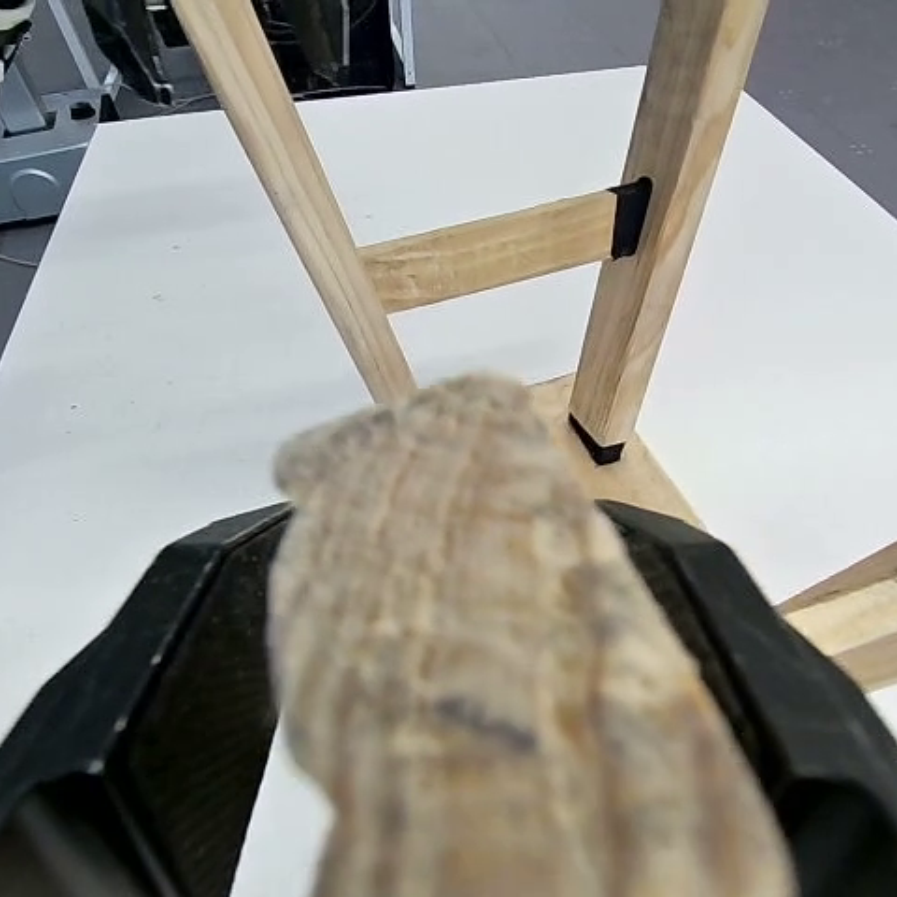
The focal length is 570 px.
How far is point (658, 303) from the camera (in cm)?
23.3
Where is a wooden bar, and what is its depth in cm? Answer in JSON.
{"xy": [341, 290], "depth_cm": 18.2}
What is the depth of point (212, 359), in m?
0.396
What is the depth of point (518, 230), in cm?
19.8
